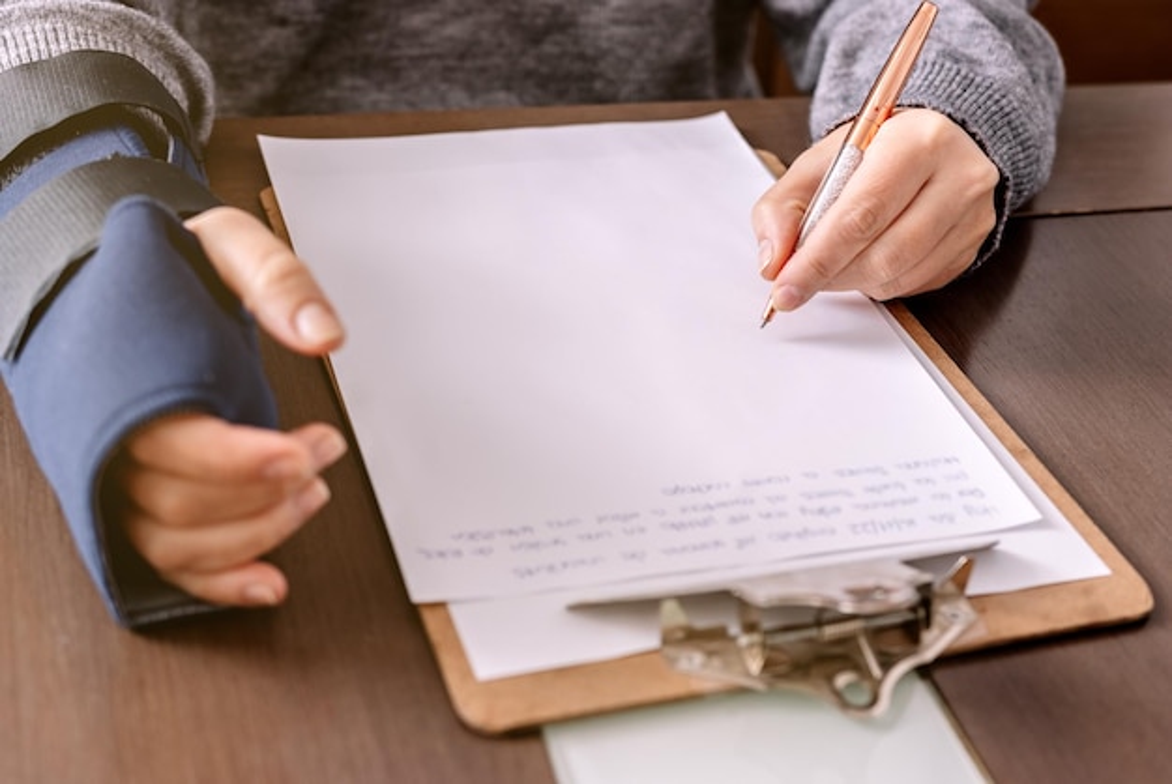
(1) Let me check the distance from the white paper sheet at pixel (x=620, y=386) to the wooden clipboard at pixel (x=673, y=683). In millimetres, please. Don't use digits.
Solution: One hundred fifty-six millimetres
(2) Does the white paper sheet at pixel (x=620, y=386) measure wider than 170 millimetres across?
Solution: Yes
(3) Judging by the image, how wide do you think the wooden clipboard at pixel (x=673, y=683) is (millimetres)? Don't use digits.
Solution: Two hundred seventeen millimetres
